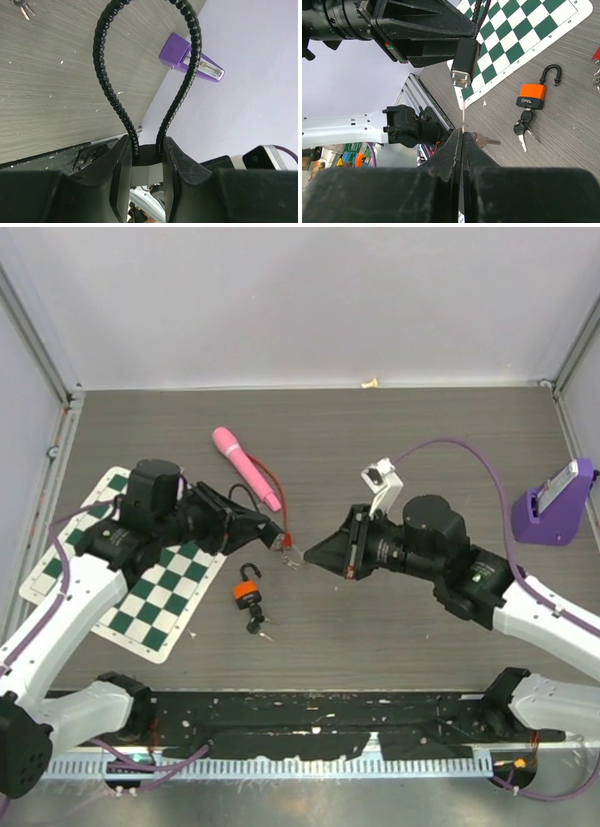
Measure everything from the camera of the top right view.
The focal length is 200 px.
Input: I'm trying to figure out how much farther back the spot at (516, 73) is than the lock at (464, 60). Any idea, in centimeters?
Output: 24.0 cm.
Input: Find the depth of the spot at (384, 112). I need it in centimeters.
Output: 46.5 cm.
Input: Under 60 cm from the camera, the spot at (578, 68)? Answer yes or no.
Output: Yes.
Input: Am I right that the spot at (424, 13) is closer to the camera than the spot at (492, 146), or not? Answer yes or no.
Output: Yes.
Input: What's the camera depth reading for the spot at (502, 77), in centimeters?
Output: 42.7 cm.
Input: Say the depth of the spot at (547, 149). I need it in centimeters.
Output: 32.2 cm.
Input: distance the spot at (492, 146) and the lock at (464, 60)
I need it in centimeters.
Output: 28.3 cm.
